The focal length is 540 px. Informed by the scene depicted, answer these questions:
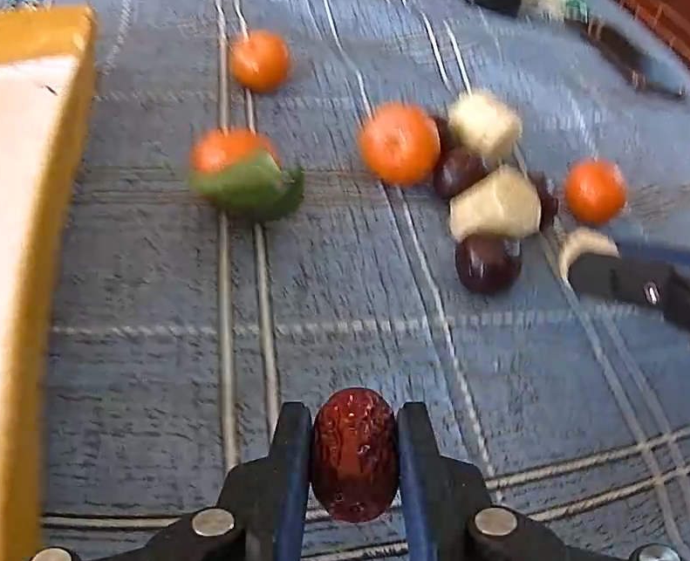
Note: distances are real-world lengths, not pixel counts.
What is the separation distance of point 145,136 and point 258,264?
103 millimetres

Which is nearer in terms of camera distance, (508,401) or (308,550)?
(308,550)

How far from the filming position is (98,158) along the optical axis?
0.235m

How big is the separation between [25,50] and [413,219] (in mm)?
254

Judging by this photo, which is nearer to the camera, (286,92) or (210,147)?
(210,147)

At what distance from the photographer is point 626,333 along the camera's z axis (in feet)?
0.746

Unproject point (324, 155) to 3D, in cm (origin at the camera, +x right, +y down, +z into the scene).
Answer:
(-1.1, -6.4, 26.9)

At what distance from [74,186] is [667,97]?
51.5 cm

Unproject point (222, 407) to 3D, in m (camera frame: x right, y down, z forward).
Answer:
(-0.040, 0.041, 0.169)

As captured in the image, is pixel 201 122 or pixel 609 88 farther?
pixel 609 88

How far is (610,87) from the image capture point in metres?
0.424

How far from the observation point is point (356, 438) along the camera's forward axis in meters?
0.113

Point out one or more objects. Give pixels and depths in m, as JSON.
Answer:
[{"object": "yellow box", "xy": [63, 179], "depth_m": 0.188}, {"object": "red date", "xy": [352, 464], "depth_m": 0.111}]

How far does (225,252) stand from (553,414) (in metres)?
0.144

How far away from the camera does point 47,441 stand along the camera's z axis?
0.145m

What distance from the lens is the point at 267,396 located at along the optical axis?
0.174m

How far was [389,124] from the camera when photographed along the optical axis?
0.806 ft

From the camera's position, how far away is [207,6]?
36.0cm
